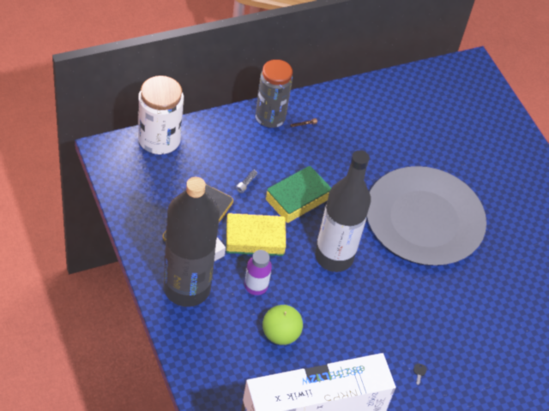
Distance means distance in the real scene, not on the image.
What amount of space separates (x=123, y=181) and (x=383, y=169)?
52.4 centimetres

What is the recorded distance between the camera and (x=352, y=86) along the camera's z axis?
8.115ft

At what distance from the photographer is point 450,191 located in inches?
91.21

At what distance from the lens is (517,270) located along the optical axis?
2.232 meters

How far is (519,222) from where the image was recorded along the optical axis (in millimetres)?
2302

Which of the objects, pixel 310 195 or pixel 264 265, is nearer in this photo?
pixel 264 265

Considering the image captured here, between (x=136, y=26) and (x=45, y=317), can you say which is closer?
(x=45, y=317)

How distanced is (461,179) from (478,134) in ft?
0.438

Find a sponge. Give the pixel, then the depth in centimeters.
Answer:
(256, 234), 217.8 centimeters

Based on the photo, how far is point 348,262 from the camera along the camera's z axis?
2.170m

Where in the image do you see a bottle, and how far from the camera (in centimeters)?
(344, 217), 204.6 centimeters

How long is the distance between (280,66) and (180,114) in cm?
22.3

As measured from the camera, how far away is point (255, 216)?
7.226 feet

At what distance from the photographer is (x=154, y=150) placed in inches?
90.21

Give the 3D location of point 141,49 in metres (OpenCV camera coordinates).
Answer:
(-0.264, -0.312, 2.306)

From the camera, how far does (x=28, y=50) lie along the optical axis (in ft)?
10.736

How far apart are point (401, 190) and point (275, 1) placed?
0.751m

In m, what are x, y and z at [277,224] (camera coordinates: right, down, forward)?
(0.006, 0.037, 2.196)
